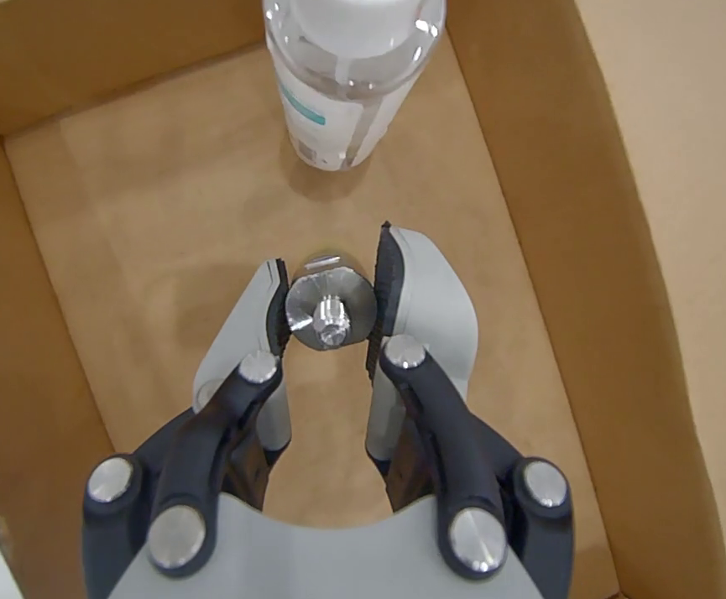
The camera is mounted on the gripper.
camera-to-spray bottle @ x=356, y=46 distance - 2.9 inches
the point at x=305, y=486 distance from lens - 7.3 inches
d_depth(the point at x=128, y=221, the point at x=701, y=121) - 1.1 inches
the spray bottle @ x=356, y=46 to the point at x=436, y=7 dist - 0.9 inches
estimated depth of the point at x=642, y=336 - 5.5 inches
